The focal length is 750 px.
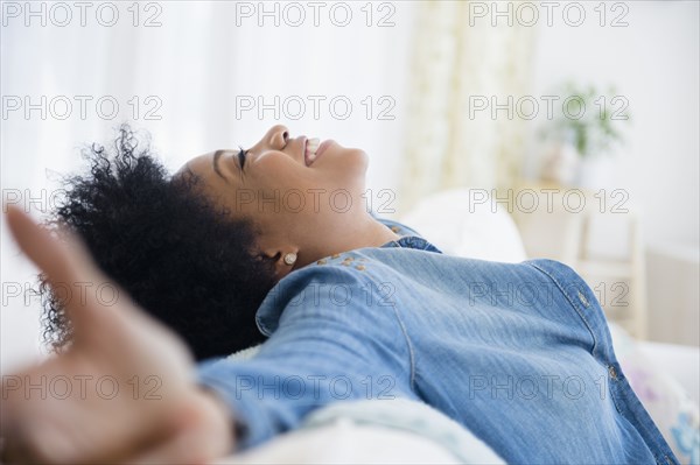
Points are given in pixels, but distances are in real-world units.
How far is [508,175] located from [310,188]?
2.97m

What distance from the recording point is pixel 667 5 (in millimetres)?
3887

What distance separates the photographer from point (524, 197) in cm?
388

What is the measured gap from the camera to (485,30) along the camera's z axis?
3799mm

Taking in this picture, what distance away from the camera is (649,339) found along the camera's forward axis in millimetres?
3768

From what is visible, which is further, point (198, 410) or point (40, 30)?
point (40, 30)

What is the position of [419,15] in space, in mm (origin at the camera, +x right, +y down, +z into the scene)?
(353, -1104, 3807)

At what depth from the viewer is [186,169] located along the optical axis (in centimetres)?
115

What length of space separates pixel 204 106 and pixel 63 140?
0.65 metres

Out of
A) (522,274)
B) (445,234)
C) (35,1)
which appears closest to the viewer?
(522,274)

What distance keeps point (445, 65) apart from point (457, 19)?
0.26 metres

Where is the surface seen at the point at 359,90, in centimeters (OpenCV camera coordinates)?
(5, -68, 356)

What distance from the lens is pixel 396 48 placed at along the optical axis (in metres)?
3.77

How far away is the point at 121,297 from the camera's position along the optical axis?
841 millimetres

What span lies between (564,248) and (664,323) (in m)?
0.61

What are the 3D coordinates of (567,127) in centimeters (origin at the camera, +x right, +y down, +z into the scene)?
(111, -53, 380)

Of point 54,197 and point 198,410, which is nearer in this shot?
point 198,410

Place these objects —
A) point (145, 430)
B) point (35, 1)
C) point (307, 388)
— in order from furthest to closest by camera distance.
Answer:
point (35, 1) > point (307, 388) > point (145, 430)

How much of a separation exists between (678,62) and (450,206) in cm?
262

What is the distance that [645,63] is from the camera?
154 inches

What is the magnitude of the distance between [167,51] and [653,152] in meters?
2.58

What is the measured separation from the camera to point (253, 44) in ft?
10.1

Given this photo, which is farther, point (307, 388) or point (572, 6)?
point (572, 6)
